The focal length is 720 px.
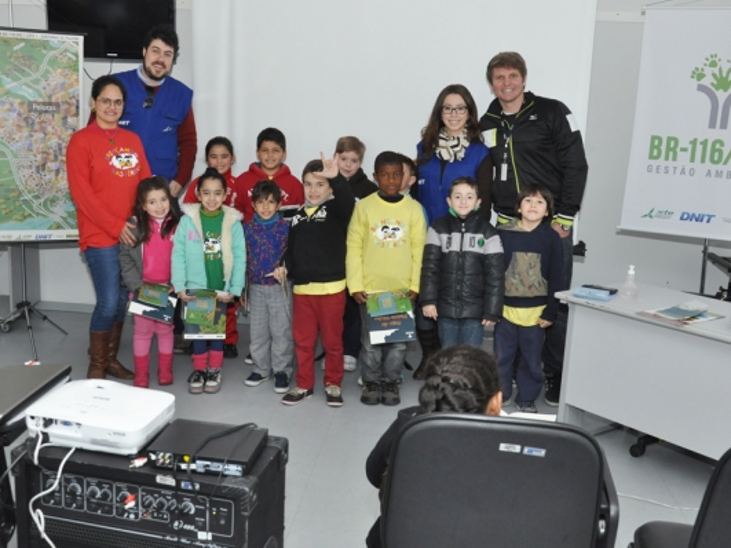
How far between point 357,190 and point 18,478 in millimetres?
2689

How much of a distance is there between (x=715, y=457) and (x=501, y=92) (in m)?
2.03

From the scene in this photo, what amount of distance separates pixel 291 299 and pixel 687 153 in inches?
96.7

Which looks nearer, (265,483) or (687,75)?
(265,483)

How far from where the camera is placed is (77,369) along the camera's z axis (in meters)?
4.08

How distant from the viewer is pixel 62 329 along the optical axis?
15.8ft

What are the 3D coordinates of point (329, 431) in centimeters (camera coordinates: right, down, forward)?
(-17, 73, 337)

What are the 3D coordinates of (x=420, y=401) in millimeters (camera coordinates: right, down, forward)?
(127, 293, 1666)

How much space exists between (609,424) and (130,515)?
249cm

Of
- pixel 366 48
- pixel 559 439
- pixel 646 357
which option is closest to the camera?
pixel 559 439

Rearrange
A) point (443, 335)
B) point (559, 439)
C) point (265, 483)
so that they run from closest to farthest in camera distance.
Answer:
point (559, 439), point (265, 483), point (443, 335)

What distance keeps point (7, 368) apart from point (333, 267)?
6.30 feet

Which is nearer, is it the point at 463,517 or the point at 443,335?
the point at 463,517

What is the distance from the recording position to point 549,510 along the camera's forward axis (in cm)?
139

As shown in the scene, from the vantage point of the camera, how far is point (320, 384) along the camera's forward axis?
4.00 m

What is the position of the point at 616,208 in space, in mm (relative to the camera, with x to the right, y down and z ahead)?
(1682, -439, 4859)

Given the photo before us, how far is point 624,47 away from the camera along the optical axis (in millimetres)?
4618

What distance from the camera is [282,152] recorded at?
4.11 m

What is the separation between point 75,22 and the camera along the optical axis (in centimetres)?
483

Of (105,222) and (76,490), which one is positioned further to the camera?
(105,222)

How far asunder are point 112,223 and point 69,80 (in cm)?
127

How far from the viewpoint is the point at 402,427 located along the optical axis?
4.51ft

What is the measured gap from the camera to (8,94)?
431 cm
